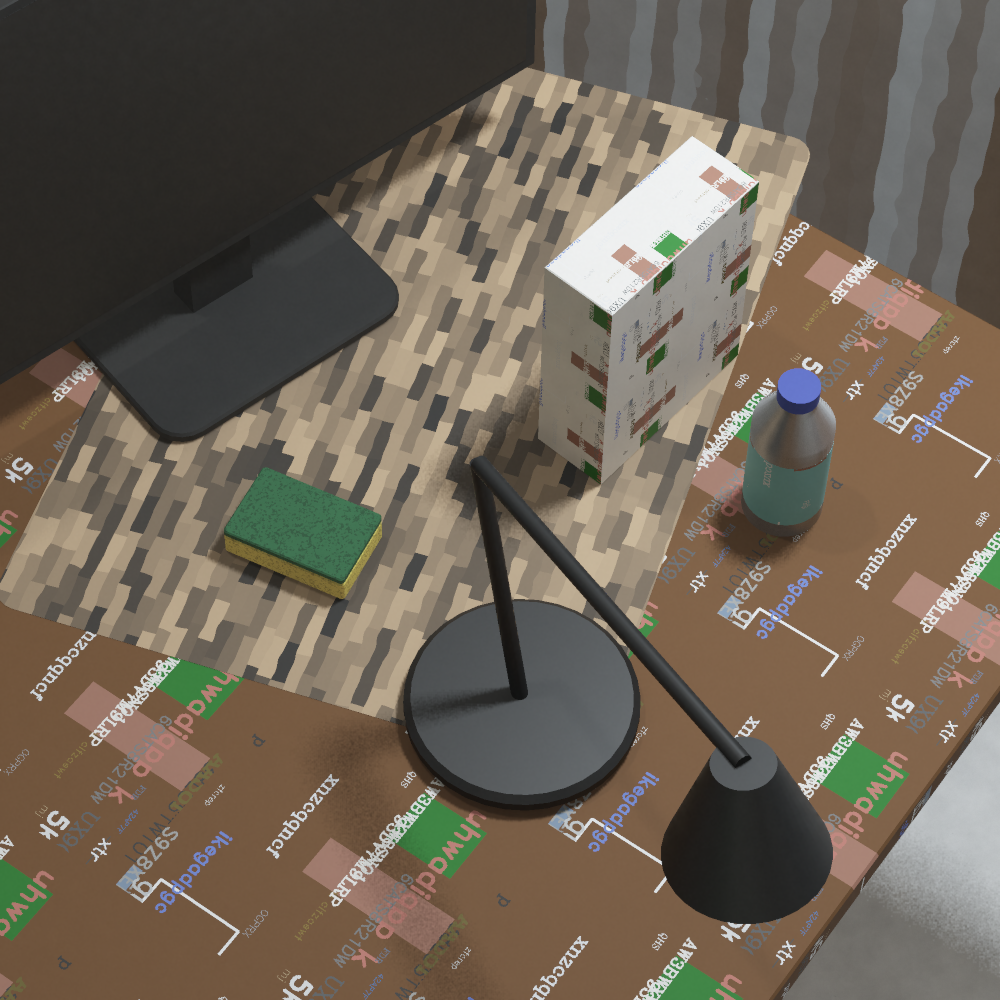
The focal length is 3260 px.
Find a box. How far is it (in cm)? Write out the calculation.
Pixel: (645, 308)
Edges: (539, 407), (756, 202)
Size in the image = sqrt((756 - 539)^2 + (407 - 202)^2) = 299 px
Real size ≈ 21.8 cm
Depth = focal length * real size / size in the image = 3260 * 21.8 / 299 = 237.7 cm
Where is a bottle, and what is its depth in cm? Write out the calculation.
Pixel: (788, 456)
Edges: (748, 446), (830, 458)
Size in the image = sqrt((830 - 748)^2 + (458 - 446)^2) = 83 px
Real size ≈ 5.8 cm
Depth = focal length * real size / size in the image = 3260 * 5.8 / 83 = 227.8 cm
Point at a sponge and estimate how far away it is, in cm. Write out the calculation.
Pixel: (303, 532)
Edges: (239, 505), (367, 559)
Size in the image = sqrt((367 - 239)^2 + (559 - 505)^2) = 139 px
Real size ≈ 10.0 cm
Depth = focal length * real size / size in the image = 3260 * 10.0 / 139 = 234.5 cm
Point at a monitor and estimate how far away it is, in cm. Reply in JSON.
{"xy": [213, 180], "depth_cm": 232.5}
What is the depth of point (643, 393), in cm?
233.6
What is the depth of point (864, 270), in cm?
248.9
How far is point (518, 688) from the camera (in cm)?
224.7
